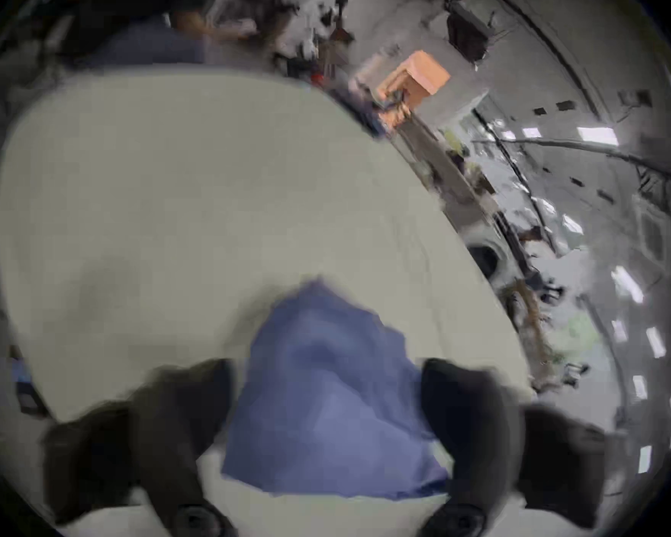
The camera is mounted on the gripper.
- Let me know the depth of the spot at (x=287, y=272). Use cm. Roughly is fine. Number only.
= 23
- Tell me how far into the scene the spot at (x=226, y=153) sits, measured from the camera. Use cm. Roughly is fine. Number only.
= 23
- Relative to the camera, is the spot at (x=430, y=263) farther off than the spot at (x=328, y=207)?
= Yep
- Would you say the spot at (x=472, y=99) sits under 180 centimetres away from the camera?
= Nope
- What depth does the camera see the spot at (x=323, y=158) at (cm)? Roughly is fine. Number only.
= 38
